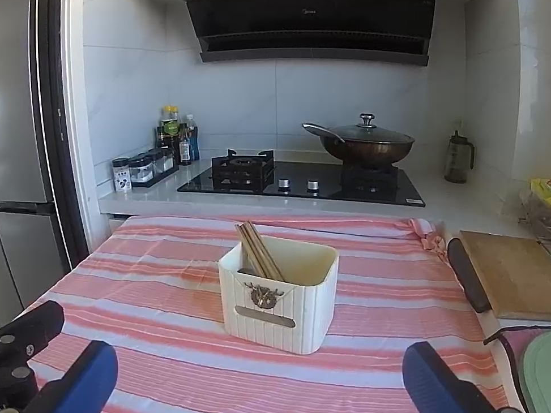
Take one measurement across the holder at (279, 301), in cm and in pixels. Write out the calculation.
Real size ~ 17.7 cm
Opposite edges: (267, 345), (284, 239)
Apparent size = sqrt((284 - 267)**2 + (345 - 239)**2) = 107 px
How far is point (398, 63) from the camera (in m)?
1.095
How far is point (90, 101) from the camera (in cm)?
92.7
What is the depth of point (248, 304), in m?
0.497
